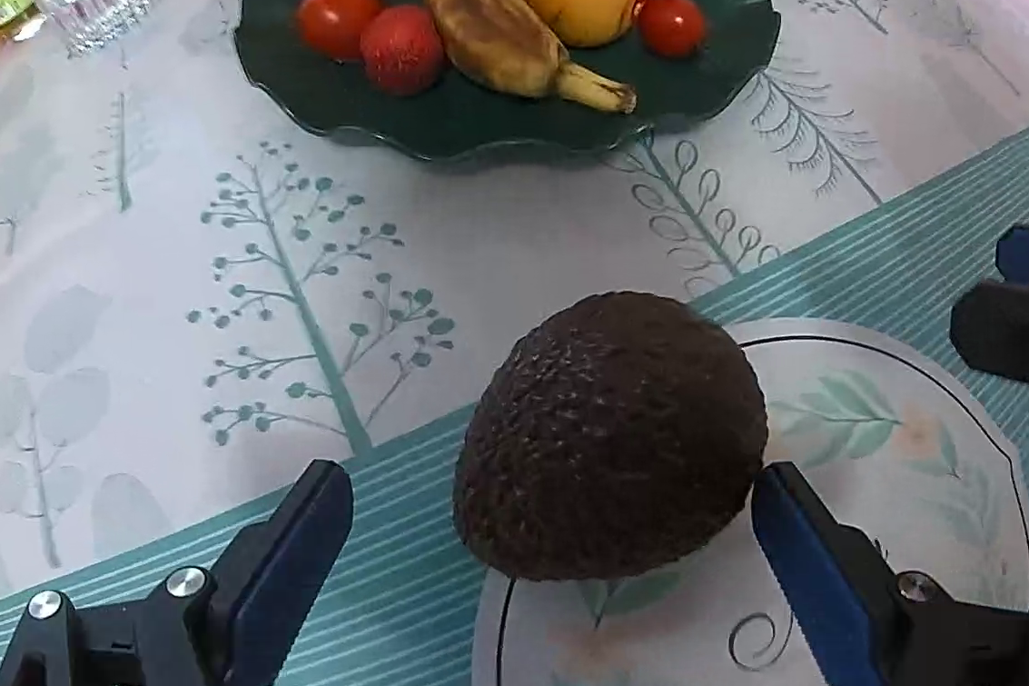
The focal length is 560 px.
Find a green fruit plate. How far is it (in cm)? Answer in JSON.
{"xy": [731, 65], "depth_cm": 19.3}
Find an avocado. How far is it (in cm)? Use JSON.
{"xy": [610, 438], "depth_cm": 9.7}
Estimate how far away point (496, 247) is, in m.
0.175
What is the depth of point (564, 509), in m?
0.101
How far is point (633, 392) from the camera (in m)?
0.097
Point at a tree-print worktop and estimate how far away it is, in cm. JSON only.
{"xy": [95, 265], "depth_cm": 16.7}
